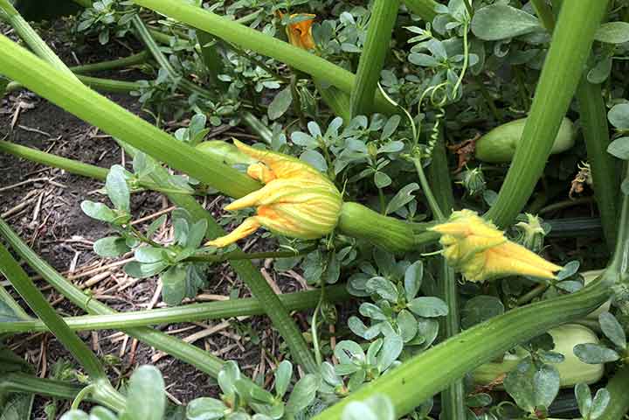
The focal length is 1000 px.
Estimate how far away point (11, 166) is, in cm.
99.4
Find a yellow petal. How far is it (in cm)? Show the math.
Position in the image: (525, 256)
Edge pixels: (497, 247), (561, 269)
Apparent size = sqrt((561 - 497)**2 + (269 - 247)**2) = 68 px
Physical size ~ 3.8 cm
Distance = focal length * physical size / apparent size = 1000 * 3.8 / 68 = 55.9 cm
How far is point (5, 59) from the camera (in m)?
0.546
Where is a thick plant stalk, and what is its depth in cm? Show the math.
Position in the image: (247, 277)
Edge pixels: (127, 146), (317, 370)
Apparent size = sqrt((317 - 127)**2 + (370 - 146)**2) = 294 px
Physical size ~ 21.8 cm
Distance = focal length * physical size / apparent size = 1000 * 21.8 / 294 = 74.1 cm
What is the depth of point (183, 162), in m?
0.597
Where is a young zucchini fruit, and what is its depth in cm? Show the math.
Position in the image: (564, 367)
Edge pixels: (472, 373), (597, 341)
Apparent size = sqrt((597 - 472)**2 + (373 - 341)**2) = 129 px
Physical size ~ 9.3 cm
Distance = focal length * physical size / apparent size = 1000 * 9.3 / 129 = 72.1 cm
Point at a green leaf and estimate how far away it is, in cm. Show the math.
Position in the image: (503, 23)
Edge pixels: (472, 23), (539, 23)
Apparent size = 539 - 472 = 67 px
Physical size ~ 4.4 cm
Distance = focal length * physical size / apparent size = 1000 * 4.4 / 67 = 65.7 cm
